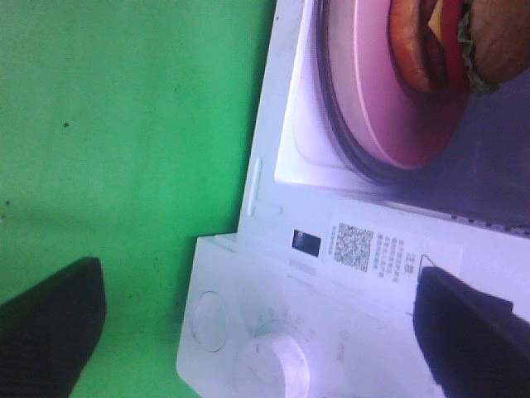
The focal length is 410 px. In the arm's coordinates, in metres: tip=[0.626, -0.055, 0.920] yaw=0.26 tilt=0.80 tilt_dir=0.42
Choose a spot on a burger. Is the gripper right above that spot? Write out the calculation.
Burger: pixel (462, 45)
Going straight down, the gripper lands at: (56, 191)
Offset right in the image ≈ 0.238 m
Offset up in the image ≈ 0.084 m
Image right, in the arm's axes = (cos(yaw), sin(yaw)) = (cos(0.26), sin(0.26)) = (0.966, 0.257)
Image up, in the arm's axes = (-sin(yaw), cos(yaw)) = (-0.257, 0.966)
Move = offset right × image right + offset up × image up = 0.238 × (0.966, 0.257) + 0.084 × (-0.257, 0.966) = (0.208, 0.142) m
Goal = tip + move = (0.626, -0.055) + (0.208, 0.142) = (0.834, 0.087) m
Distance to move = √(0.208² + 0.142²) = 0.252 m
Lined up (within 0.02 m)? 0.252 ≥ 0.02, so no
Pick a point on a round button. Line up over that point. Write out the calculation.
Round button: pixel (210, 318)
Going straight down, the gripper lands at: (56, 191)
Offset right in the image ≈ 0.069 m
Offset up in the image ≈ -0.090 m
Image right, in the arm's axes = (cos(yaw), sin(yaw)) = (cos(0.26), sin(0.26)) = (0.966, 0.257)
Image up, in the arm's axes = (-sin(yaw), cos(yaw)) = (-0.257, 0.966)
Move = offset right × image right + offset up × image up = 0.069 × (0.966, 0.257) + (-0.090) × (-0.257, 0.966) = (0.090, -0.069) m
Goal = tip + move = (0.626, -0.055) + (0.090, -0.069) = (0.716, -0.124) m
Distance to move = √(0.090² + (-0.069)²) = 0.113 m
Lined up to begin with (within 0.02 m)? 0.113 ≥ 0.02, so no
